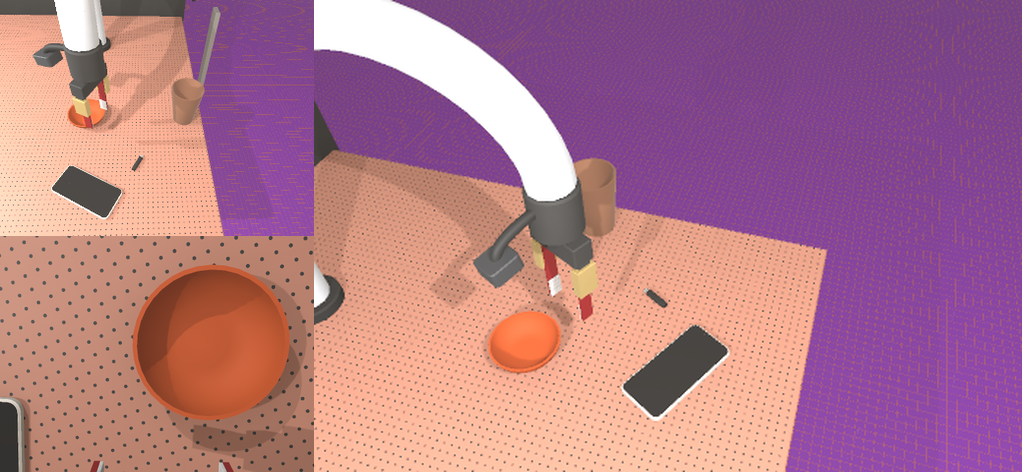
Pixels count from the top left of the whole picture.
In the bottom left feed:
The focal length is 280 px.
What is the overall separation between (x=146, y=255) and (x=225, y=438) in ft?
0.510

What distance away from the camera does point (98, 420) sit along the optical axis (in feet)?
0.741

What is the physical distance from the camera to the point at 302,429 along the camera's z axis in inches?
9.01

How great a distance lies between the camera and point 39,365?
220 mm

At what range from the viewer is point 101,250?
211mm

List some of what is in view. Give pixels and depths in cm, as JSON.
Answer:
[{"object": "bowl", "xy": [210, 342], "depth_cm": 21.6}]

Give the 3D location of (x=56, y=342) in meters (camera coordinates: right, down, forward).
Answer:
(-0.080, -0.009, 0.218)

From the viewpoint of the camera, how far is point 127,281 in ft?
0.703

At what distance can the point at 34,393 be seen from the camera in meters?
0.223

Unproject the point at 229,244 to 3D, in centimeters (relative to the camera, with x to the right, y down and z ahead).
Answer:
(5.2, -8.0, 21.3)

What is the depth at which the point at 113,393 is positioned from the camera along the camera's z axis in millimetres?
224

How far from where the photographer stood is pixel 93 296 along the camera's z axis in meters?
0.215
